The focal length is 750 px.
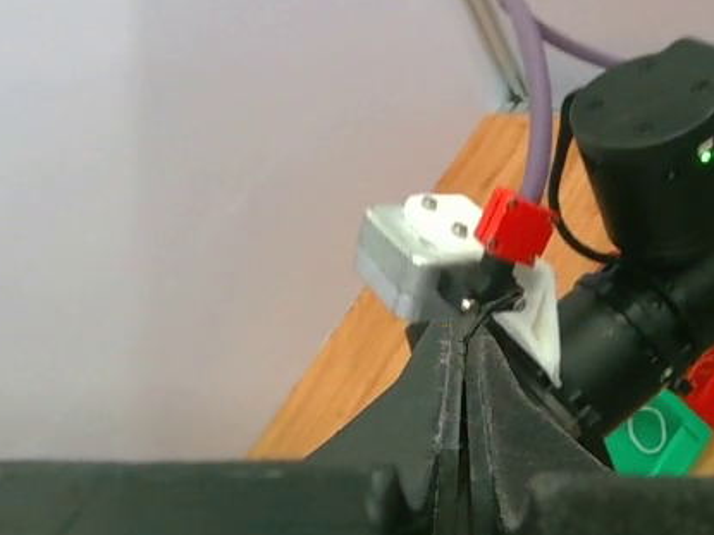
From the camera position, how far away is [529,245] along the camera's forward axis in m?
0.226

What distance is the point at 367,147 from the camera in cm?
102.2

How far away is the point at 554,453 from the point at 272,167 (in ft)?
2.830

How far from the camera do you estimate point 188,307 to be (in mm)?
876

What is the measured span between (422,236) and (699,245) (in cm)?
11.0

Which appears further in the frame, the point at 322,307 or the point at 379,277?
the point at 322,307

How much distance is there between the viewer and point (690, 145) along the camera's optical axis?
23.6 centimetres

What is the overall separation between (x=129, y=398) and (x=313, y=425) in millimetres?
217

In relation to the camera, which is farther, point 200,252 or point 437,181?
point 437,181

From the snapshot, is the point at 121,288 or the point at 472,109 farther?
the point at 472,109

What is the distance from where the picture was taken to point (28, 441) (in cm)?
78.0

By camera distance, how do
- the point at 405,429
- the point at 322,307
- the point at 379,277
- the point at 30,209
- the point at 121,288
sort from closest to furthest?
the point at 405,429
the point at 379,277
the point at 30,209
the point at 121,288
the point at 322,307

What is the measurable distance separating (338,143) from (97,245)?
334 millimetres

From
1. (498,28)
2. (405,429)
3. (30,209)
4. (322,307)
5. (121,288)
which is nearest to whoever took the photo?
(405,429)

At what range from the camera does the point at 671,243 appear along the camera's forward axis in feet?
0.858

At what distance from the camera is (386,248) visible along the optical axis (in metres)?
0.243

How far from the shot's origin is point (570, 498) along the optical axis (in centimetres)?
3.4

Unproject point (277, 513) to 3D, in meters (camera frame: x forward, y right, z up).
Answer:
(0.034, -0.003, -0.011)

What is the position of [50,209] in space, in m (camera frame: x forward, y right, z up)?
(0.761, -0.290, 0.057)

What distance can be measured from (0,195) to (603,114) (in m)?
0.626

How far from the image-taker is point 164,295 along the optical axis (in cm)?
85.5

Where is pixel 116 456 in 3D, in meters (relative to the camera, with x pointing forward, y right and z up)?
(0.846, -0.254, -0.203)
